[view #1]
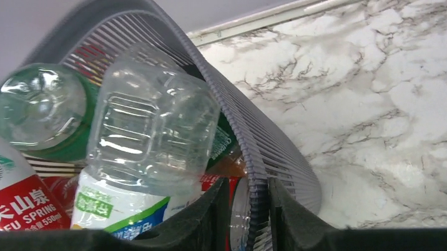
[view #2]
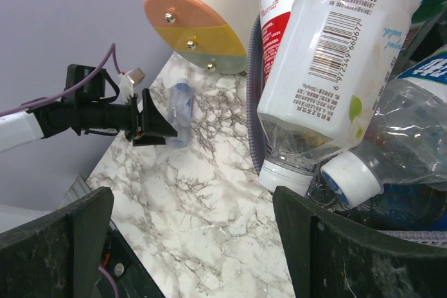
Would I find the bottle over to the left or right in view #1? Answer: left
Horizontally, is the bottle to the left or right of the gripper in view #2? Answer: right
